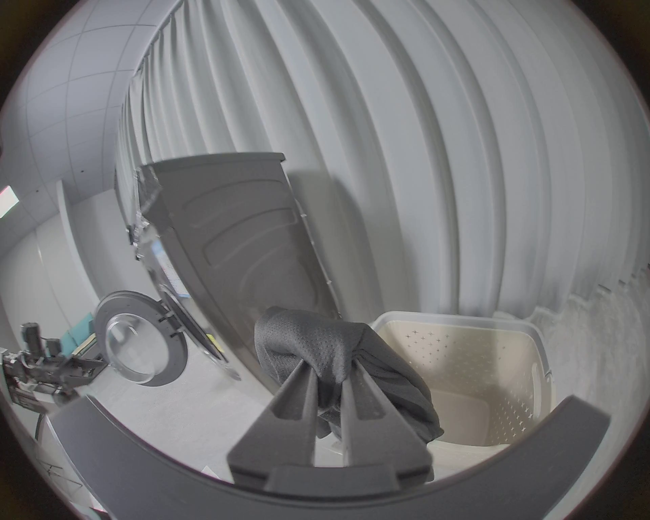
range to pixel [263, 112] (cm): 54.5
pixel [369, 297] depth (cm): 77.0
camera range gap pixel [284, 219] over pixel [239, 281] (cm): 14.5
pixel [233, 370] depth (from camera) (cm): 41.4
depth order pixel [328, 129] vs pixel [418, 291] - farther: pixel [418, 291]
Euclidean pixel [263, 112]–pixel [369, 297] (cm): 90.3
